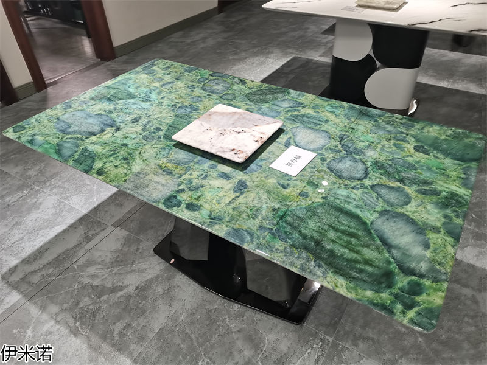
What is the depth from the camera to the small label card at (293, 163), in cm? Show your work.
Opposite edges: (269, 166), (316, 154)
Physical size parallel to the image plane ≈ 16.4 cm
Size in the image = √((316 − 269)² + (166 − 154)²) = 49 px
Focal length ≈ 370 px
Distance from the camera = focal length × physical size / size in the image = 370 × 16.4 / 49 = 123.8 cm
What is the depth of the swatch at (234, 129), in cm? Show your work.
Opposite edges: (171, 137), (282, 122)
Physical size parallel to the image plane ≈ 42.0 cm
Size in the image = √((282 − 171)² + (137 − 122)²) = 112 px
Distance from the camera = focal length × physical size / size in the image = 370 × 42.0 / 112 = 138.8 cm
